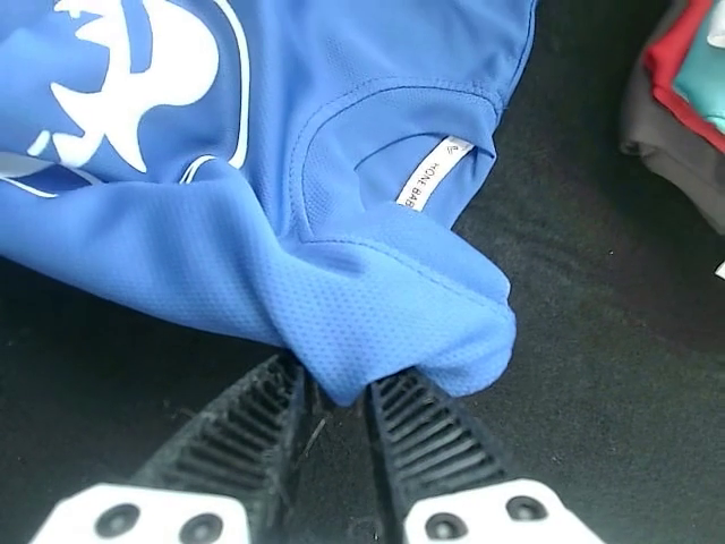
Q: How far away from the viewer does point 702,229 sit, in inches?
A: 9.8 inches
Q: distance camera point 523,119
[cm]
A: 23.5 centimeters
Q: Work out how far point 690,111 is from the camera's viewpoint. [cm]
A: 19.9 centimeters
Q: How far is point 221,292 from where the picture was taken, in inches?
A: 4.9 inches
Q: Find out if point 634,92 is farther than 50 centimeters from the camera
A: no
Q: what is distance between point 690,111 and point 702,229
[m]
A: 0.074 meters
